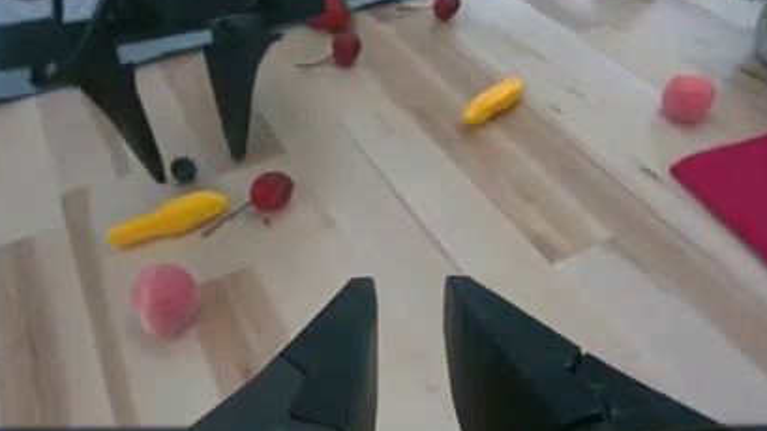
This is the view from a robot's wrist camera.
**Question:** If the image were flipped top-to-bottom, would the small red fruit at (449,2) lie to the left or right of the pink ball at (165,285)?
**Answer:** Right.

**Question:** Seen from the reverse side of a transparent slide of this photo, which side of the pink ball is the small red fruit at (449,2) on: right or left?
**Answer:** Left.

**Question:** With view-space z negative in front of the camera, would the small red fruit at (449,2) or the pink ball have a z of greater magnitude? Answer the pink ball or the small red fruit at (449,2).
**Answer:** The small red fruit.

**Question:** In a camera frame with z pointing forward, is the z-offset from the pink ball to the small red fruit at (449,2) negative or positive?
**Answer:** Positive.

